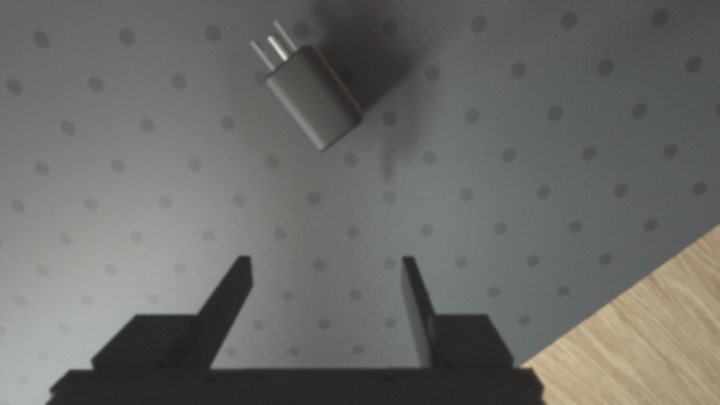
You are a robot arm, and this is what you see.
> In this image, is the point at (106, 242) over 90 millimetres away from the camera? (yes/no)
yes
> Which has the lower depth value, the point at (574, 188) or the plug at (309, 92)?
the plug at (309, 92)
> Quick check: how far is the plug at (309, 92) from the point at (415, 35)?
66 millimetres
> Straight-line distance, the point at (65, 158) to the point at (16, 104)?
34 millimetres
